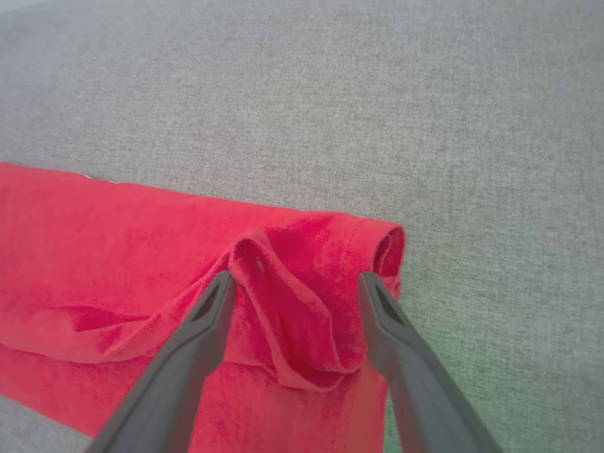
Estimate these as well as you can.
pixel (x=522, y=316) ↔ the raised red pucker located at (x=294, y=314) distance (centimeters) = 9.0
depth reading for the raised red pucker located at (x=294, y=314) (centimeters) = 11.5
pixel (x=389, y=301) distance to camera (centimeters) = 9.0
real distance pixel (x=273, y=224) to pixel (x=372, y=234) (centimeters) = 4.1
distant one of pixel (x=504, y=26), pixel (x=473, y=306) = pixel (x=504, y=26)
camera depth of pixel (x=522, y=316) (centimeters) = 12.4
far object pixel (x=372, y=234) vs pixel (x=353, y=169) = pixel (x=353, y=169)
